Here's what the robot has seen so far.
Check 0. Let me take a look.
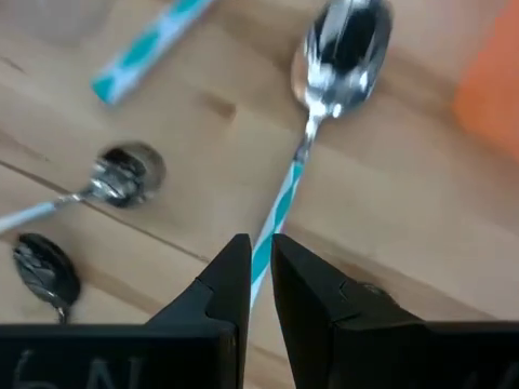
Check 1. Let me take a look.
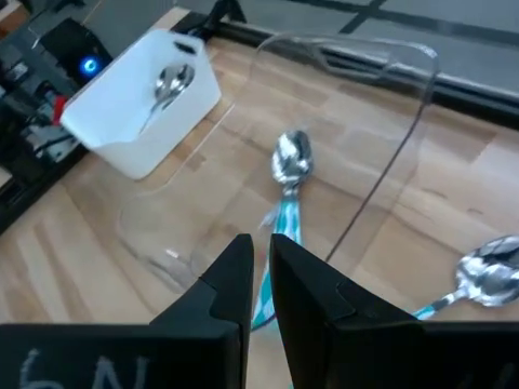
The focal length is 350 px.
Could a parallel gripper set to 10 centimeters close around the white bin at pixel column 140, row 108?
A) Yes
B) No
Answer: B) No
